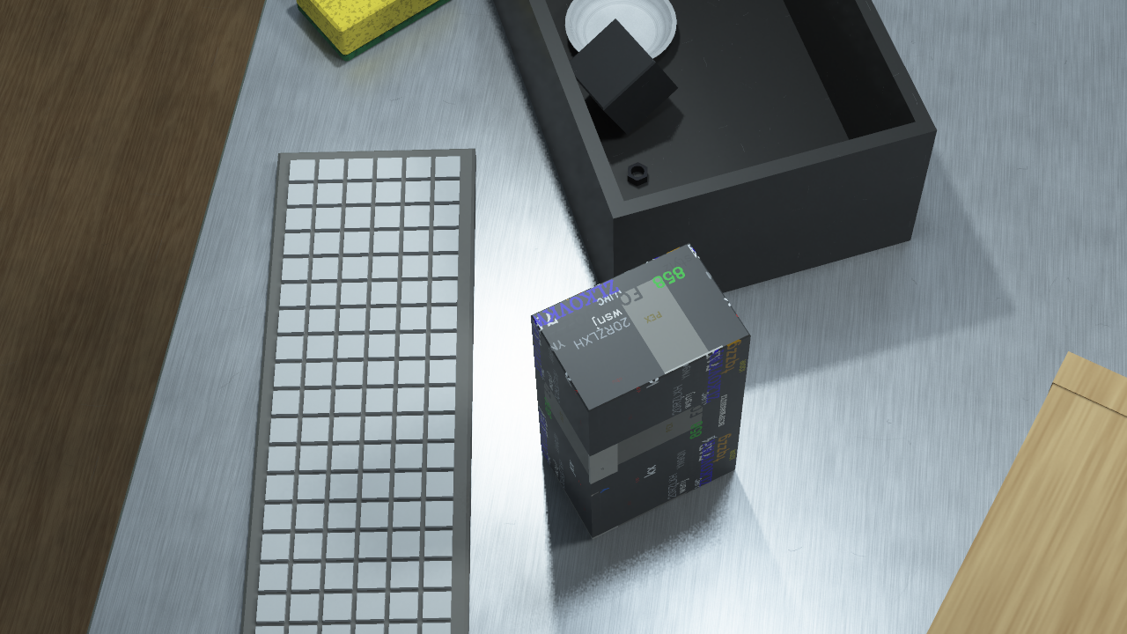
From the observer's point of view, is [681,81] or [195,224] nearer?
[681,81]

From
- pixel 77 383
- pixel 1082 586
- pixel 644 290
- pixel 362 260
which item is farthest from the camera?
pixel 77 383

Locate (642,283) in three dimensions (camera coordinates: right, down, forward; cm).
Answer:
(4.2, -1.8, 103.5)

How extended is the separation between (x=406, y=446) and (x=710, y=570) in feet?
0.64

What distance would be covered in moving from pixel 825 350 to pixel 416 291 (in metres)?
0.26

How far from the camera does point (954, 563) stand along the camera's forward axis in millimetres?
1123

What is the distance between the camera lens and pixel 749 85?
129.8cm

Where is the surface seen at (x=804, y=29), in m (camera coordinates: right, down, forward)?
(0.163, -0.195, 1.305)

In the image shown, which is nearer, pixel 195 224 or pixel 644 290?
pixel 644 290

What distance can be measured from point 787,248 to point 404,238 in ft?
0.80

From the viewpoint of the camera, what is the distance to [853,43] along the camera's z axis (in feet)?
3.97

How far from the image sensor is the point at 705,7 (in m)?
1.33

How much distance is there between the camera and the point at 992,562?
74.0cm

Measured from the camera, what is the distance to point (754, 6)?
52.47 inches

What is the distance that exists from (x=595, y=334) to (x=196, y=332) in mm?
316

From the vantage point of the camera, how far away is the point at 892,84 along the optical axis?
3.804 feet

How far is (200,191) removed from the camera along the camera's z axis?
85.66 inches
